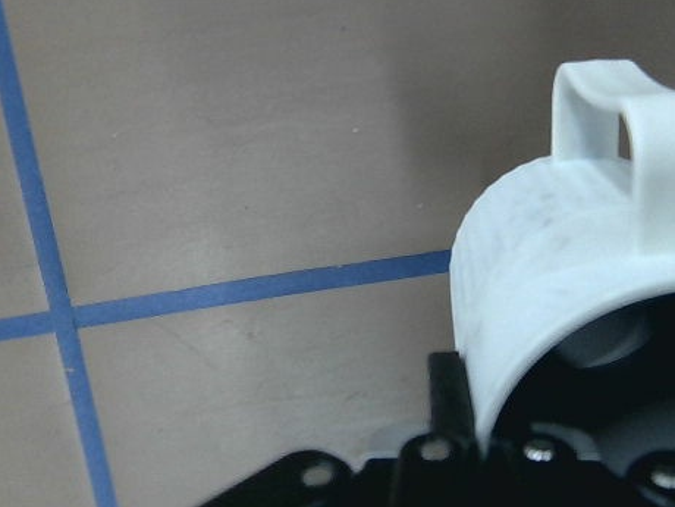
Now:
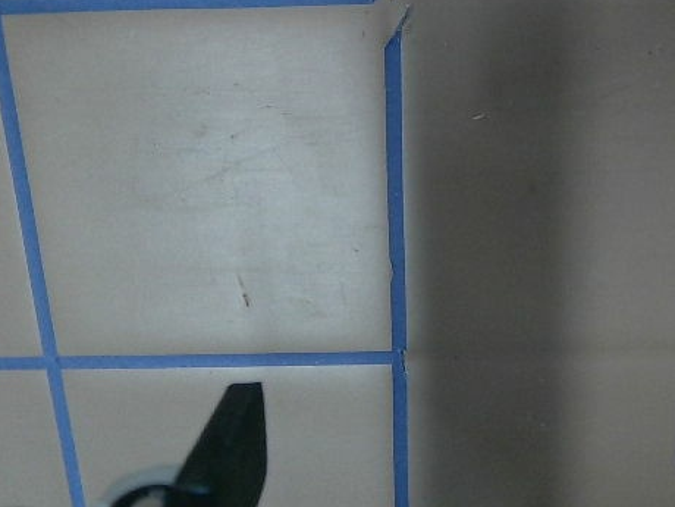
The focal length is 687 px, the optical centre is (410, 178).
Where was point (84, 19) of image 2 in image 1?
[186, 320]
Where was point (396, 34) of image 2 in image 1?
hidden
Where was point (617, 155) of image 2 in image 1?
out of view
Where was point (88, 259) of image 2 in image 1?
out of view
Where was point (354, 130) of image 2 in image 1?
hidden
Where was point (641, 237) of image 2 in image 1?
out of view
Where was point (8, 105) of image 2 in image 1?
[93, 440]
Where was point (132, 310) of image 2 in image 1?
out of view
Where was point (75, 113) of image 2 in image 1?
[183, 441]
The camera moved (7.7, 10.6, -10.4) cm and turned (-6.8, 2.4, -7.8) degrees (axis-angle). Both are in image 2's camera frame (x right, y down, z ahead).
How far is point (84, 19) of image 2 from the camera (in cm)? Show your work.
Match in image 1: (186, 320)
Lens distortion: small
Without the rotation = (186, 320) rotated by (6.8, -2.4, 7.8) degrees = (146, 205)
Shift in y = 205 - 19 = 186 px
Pixels from centre = 205 - 178 = 27 px
Depth = (focal length * move down - pixels from centre * move ahead) / shift = (687 * 10.6 - 27 * (-10.4)) / 186 = (7282.2 - (-280.8)) / 186 = 7563 / 186 = 40.7 cm
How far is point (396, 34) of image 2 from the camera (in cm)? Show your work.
Match in image 1: hidden, so can't triangulate
Depth by eye: about 40.8 cm
